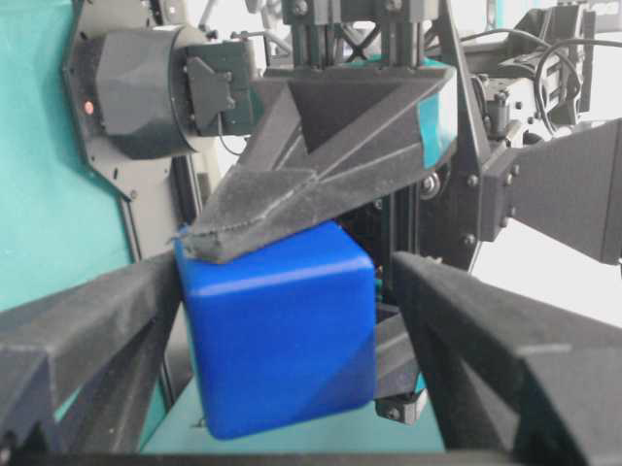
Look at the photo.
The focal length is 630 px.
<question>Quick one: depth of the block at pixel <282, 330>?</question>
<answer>Approximately 0.13 meters.</answer>
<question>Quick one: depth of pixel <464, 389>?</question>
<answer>Approximately 0.13 meters.</answer>
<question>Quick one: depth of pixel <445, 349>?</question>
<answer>Approximately 0.13 meters.</answer>
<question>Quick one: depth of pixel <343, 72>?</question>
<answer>Approximately 0.18 meters.</answer>
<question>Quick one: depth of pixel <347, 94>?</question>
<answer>Approximately 0.18 meters.</answer>
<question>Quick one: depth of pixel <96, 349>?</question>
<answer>Approximately 0.10 meters.</answer>
